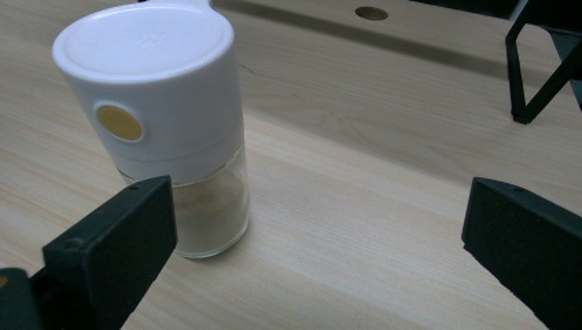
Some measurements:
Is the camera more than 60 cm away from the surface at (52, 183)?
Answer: nope
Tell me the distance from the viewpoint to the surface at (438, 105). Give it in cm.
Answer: 36.4
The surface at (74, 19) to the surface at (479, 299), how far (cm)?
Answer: 62.3
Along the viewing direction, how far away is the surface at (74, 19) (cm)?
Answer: 46.2
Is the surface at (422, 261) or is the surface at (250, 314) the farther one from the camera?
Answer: surface at (422, 261)
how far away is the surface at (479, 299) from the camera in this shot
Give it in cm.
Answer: 20.9
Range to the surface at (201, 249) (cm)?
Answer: 20.0
